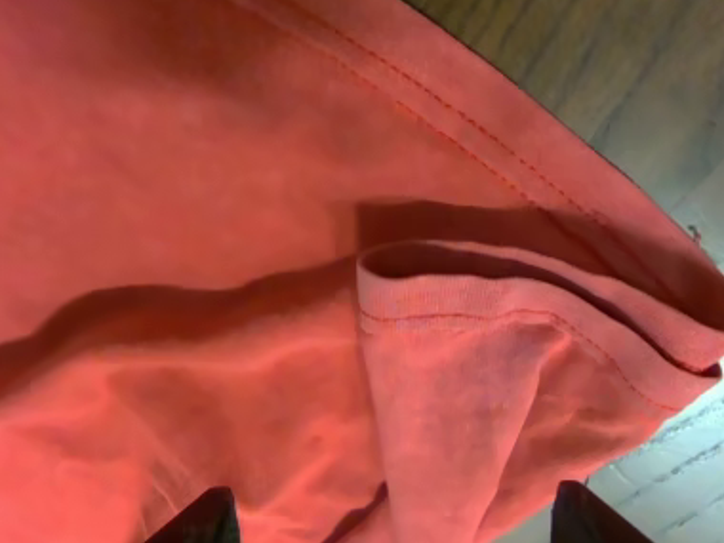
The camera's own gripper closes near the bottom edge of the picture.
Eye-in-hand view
Query: If I'm the end effector, what's the offset to the fabric seen at <212, 246> from my fingertips?
a. right 4.7 cm, up 1.9 cm, forward 8.1 cm
b. left 4.7 cm, up 1.9 cm, forward 8.1 cm
Result: b.
